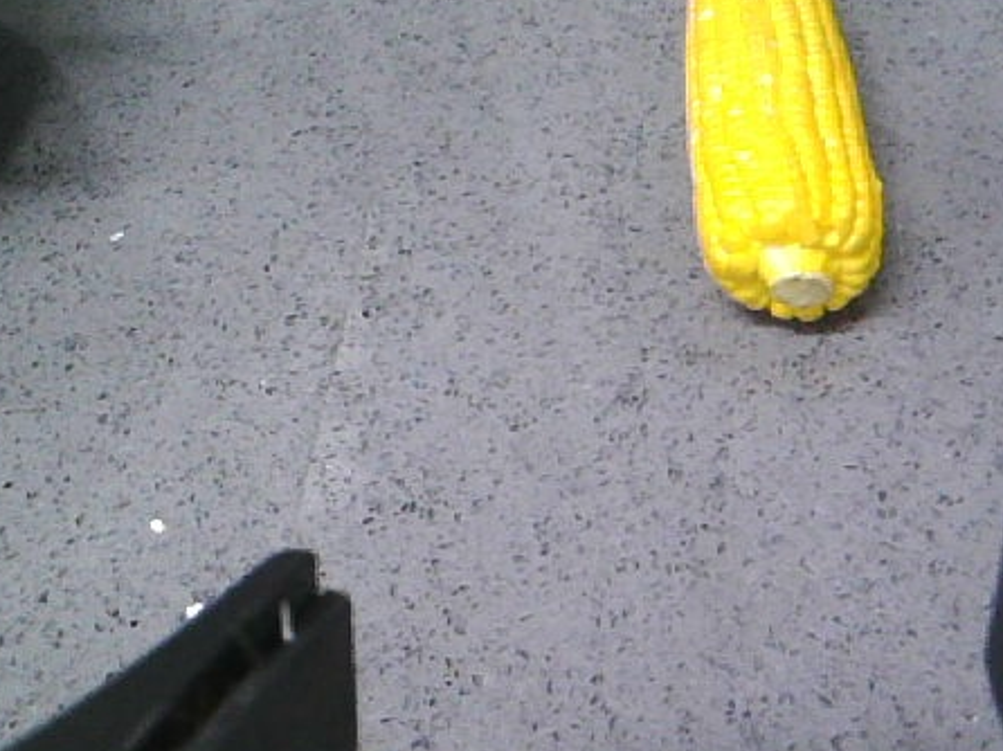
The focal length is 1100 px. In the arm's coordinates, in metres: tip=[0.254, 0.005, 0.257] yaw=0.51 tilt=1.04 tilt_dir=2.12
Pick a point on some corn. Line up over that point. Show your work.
Corn: pixel (788, 185)
Where the gripper would land: below the image
Gap right in the image ≈ 0.027 m
Gap up in the image ≈ 0.157 m
Image right, in the arm's axes = (cos(yaw), sin(yaw)) = (cos(0.51), sin(0.51)) = (0.873, 0.488)
Image up, in the arm's axes = (-sin(yaw), cos(yaw)) = (-0.488, 0.873)
Move = gap right × image right + gap up × image up = 0.027 × (0.873, 0.488) + 0.157 × (-0.488, 0.873) = (-0.053, 0.150) m
Target = tip + move = (0.254, 0.005) + (-0.053, 0.150) = (0.201, 0.155) m
Length of the move = √((-0.053)² + 0.150²) = 0.159 m
Lined up to begin with (within 0.02 m)? 0.159 ≥ 0.02, so no
